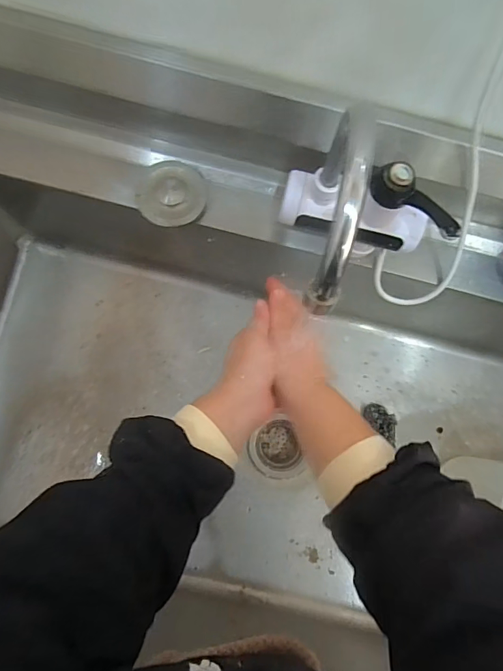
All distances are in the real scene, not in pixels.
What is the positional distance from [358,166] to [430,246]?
1.095 feet

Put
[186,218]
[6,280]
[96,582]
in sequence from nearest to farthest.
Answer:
[96,582], [186,218], [6,280]

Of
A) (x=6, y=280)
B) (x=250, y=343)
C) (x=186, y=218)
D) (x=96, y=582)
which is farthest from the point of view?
(x=6, y=280)

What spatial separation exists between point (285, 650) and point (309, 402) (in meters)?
0.211

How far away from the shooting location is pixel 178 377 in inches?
29.77

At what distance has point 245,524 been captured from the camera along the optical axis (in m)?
0.735

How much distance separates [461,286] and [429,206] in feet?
0.608

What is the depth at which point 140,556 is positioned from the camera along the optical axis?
1.009 feet

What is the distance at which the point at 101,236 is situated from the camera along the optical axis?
2.378 feet

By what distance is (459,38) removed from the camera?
0.371 metres

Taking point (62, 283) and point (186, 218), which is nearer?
point (186, 218)

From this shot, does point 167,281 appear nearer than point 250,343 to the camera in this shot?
No

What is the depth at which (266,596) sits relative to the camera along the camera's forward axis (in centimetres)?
70.6

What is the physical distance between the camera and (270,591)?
0.708 metres

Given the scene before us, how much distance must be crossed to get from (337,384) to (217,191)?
1.410ft

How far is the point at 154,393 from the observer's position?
75.0 cm

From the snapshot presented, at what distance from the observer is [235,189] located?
1.783ft

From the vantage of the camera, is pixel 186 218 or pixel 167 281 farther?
pixel 167 281

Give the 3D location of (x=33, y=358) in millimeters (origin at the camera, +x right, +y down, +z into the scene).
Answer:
(-378, 40, 753)

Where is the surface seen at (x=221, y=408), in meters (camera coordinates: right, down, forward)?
(-0.025, 0.062, 0.372)

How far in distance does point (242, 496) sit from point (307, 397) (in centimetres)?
43.3

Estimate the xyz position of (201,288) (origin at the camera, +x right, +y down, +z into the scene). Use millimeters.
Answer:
(-88, -83, 761)

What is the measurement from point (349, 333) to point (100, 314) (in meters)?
0.461
